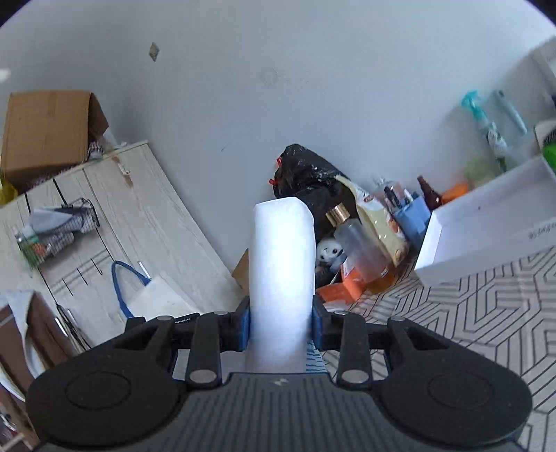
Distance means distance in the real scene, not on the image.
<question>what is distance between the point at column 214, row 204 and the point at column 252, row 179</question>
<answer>27.8 centimeters</answer>
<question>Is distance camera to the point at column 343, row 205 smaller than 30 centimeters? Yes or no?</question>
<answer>no</answer>
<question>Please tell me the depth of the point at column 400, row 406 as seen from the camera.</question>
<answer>4.4 centimeters</answer>
